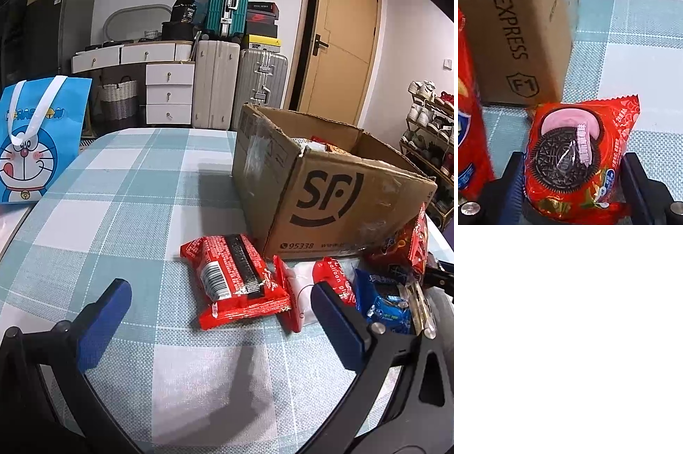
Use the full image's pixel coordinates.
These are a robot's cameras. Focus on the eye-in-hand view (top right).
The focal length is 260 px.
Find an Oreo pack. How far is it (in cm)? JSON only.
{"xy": [577, 162], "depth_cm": 10.8}
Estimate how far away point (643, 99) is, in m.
0.175
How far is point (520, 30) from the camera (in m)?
0.126
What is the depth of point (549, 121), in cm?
12.5
